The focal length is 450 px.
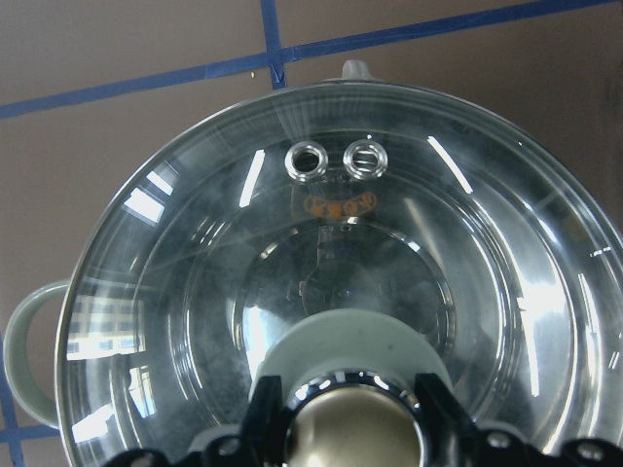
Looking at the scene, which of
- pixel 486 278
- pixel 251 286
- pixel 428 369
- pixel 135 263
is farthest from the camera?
pixel 251 286

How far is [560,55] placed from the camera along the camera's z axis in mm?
300

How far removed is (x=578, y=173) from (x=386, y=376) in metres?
0.240

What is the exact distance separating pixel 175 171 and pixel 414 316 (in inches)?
6.29

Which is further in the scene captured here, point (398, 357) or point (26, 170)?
point (26, 170)

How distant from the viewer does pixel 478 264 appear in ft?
0.804

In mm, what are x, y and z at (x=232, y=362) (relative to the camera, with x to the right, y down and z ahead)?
(-51, 79, 269)

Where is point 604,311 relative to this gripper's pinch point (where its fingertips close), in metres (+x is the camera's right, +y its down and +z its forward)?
(0.110, -0.026, 0.029)

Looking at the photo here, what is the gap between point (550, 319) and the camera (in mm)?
217

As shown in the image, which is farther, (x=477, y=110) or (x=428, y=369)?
(x=477, y=110)

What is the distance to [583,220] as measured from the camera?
181 mm

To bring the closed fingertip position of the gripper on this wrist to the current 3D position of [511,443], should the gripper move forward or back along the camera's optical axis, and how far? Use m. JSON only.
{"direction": "back", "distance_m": 0.053}

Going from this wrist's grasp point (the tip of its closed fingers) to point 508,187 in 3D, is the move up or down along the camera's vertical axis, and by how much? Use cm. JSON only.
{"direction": "up", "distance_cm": 8.0}

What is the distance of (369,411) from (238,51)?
265 mm

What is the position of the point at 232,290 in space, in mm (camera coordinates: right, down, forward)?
(-51, 36, 270)

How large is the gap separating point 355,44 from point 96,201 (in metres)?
0.214

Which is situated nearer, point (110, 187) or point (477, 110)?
point (477, 110)

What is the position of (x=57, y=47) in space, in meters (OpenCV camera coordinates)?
(-0.186, -0.132, 0.321)

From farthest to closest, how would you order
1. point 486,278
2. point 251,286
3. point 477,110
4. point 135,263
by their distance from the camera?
point 251,286
point 486,278
point 135,263
point 477,110

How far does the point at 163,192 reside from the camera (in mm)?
206

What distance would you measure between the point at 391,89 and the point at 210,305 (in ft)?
0.523

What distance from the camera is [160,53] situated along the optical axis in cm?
31.7

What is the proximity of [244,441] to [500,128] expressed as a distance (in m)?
0.150

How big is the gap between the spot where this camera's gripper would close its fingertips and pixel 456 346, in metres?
0.123

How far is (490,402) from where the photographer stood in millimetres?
249

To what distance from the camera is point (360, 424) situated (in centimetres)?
12.7

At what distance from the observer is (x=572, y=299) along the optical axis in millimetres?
203
